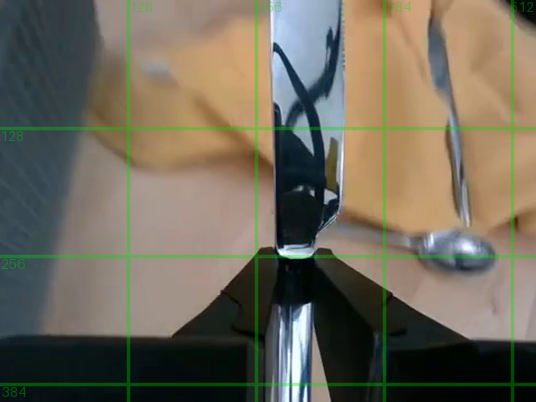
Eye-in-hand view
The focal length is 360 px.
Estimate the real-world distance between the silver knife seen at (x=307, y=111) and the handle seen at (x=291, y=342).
2.4 inches
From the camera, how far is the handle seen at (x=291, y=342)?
3.9 inches
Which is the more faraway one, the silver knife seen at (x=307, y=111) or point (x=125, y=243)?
Point (x=125, y=243)
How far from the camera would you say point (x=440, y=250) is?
11.4 inches
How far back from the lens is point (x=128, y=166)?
10.4 inches
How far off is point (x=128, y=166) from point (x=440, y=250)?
9.8 inches
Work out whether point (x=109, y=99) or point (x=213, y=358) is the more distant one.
Point (x=109, y=99)
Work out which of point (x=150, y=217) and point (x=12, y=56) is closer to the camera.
Point (x=12, y=56)
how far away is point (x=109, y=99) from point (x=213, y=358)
10.8 inches
